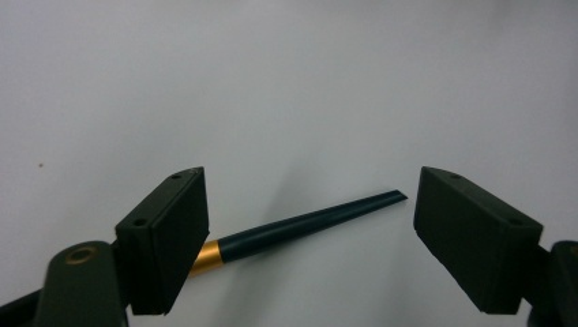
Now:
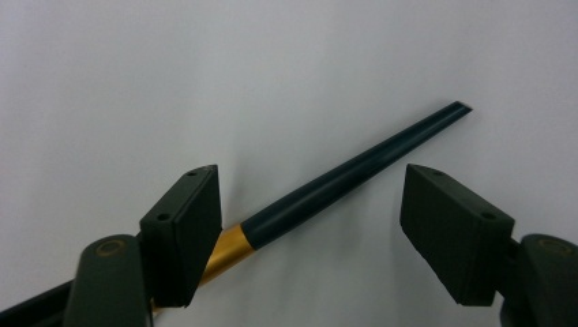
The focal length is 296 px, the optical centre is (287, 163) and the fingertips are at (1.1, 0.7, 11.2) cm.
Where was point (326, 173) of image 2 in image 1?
[288, 219]
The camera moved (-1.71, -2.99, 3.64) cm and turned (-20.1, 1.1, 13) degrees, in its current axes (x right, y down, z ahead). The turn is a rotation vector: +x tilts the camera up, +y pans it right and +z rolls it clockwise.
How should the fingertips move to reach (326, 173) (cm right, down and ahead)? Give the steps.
Same point in image 1: (288, 219)
Lens distortion: small
Without the rotation = (288, 219) rotated by (20.1, -1.1, -13) degrees = (283, 114)
Shift in y = 114 - 173 = -59 px
Pixels from centre = 114 - 163 = -49 px
Depth = (focal length * move down - pixels from centre * move ahead) / shift = (296 * (-2.99) - (-49) * 3.64) / (-59) = (-885.04 - (-178.36)) / (-59) = -706.68 / (-59) = 12.0 cm
Right of the camera = (x - centre x) * depth / focal length = (326 - 287) * 12.0 / 296 = 1.6 cm
Down from the camera = (y - centre y) * depth / focal length = (173 - 163) * 12.0 / 296 = 0.4 cm
From the fingertips = (right, down, depth) - fingertips = (1.6, 0.4, 12.0) - (1.1, 0.7, 11.2) = (0.5, -0.3, 0.8) cm
Between the fingers? maybe
